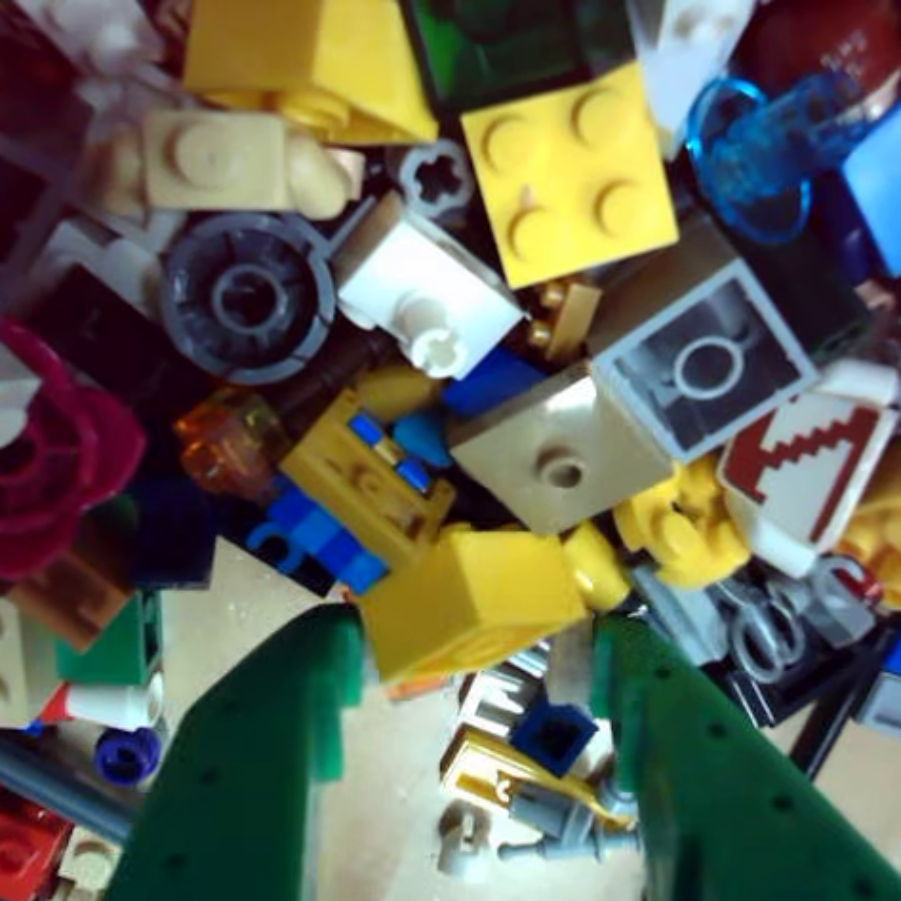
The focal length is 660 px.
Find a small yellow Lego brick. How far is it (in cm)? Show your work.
Pixel: (332, 65)
Edge pixels: (185, 72), (418, 72)
Size in the image = 418 − 185 = 233 px
Real size ≈ 2.3 cm
Depth = focal length × real size / size in the image = 660 × 2.3 / 233 = 6.5 cm
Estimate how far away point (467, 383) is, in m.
0.08
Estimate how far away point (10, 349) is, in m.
0.07
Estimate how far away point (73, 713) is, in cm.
9.2
